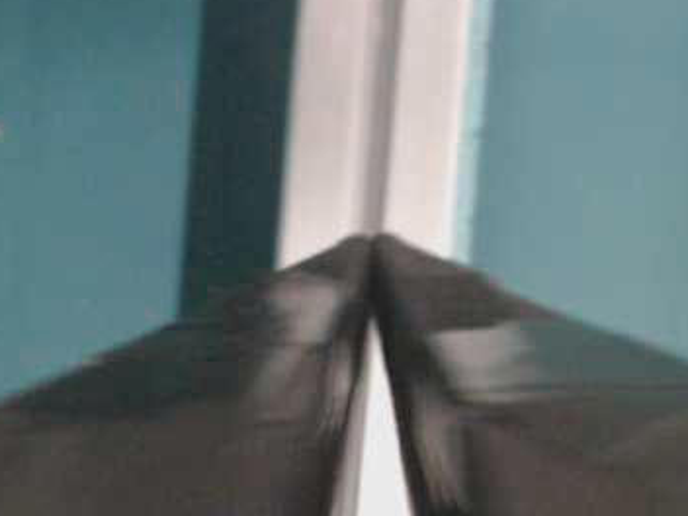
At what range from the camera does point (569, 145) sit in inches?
10.67

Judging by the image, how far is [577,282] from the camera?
0.897ft

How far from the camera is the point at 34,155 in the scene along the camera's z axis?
0.268 m

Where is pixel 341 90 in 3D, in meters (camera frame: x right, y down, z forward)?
(-0.001, -0.030, 0.225)

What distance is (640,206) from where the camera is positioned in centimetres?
27.2

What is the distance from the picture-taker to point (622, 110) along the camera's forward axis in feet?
0.888

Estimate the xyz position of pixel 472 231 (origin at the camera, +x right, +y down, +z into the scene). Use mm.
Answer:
(28, -6, 272)

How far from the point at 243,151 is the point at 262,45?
2.3 centimetres

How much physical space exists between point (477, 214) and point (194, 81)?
68 mm

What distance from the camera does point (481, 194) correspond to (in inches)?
10.70

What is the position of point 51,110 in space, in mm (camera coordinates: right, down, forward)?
(-63, -32, 267)

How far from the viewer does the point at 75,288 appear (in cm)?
27.0

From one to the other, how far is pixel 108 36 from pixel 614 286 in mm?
123

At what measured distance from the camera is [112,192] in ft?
0.882

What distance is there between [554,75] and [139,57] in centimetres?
9.0

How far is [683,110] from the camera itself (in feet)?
0.889
